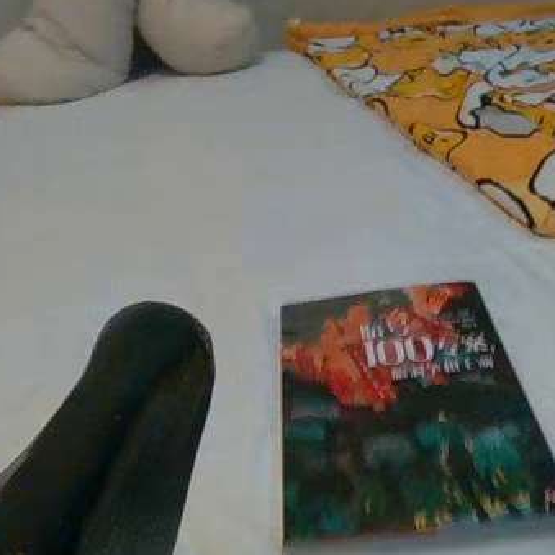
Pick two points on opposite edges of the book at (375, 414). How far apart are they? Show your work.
Physical size ≈ 13.8 cm
Edges: (282, 427), (523, 395)
Size in the image = sqrt((523 - 282)^2 + (427 - 395)^2) = 243 px
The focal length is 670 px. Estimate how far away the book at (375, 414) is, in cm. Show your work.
Distance from the camera = focal length * physical size / size in the image = 670 * 13.8 / 243 = 38.0 cm
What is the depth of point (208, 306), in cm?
49.6
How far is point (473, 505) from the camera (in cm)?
32.0
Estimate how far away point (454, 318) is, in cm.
44.9
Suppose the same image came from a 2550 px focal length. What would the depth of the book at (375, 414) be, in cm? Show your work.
Distance from the camera = focal length * physical size / size in the image = 2550 * 13.8 / 243 = 144.8 cm
